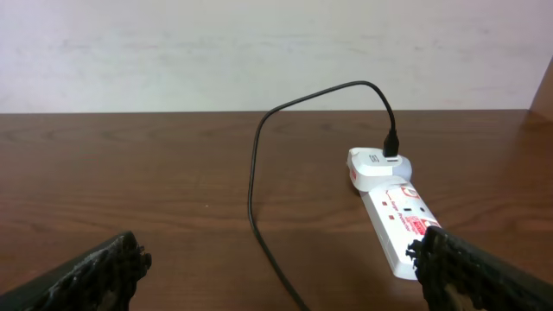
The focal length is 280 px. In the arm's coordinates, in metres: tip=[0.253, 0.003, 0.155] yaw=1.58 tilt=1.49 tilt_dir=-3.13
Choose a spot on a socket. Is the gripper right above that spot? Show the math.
Socket: at (393, 203)
Where the gripper would land: below the image
Error right in the image ~ 0.131 m
Error up in the image ~ 0.184 m
Image right, in the arm's axes = (cos(yaw), sin(yaw)) = (cos(1.58), sin(1.58)) = (-0.009, 1.000)
Image up, in the arm's axes = (-sin(yaw), cos(yaw)) = (-1.000, -0.009)
Move = error right * image right + error up * image up = 0.131 * (-0.009, 1.000) + 0.184 * (-1.000, -0.009) = (-0.185, 0.129) m
New position = tip + move = (0.253, 0.003) + (-0.185, 0.129) = (0.068, 0.132) m
Length of the move = sqrt((-0.185)**2 + 0.129**2) = 0.226 m
Lined up (within 0.02 m)? 0.226 >= 0.02, so no
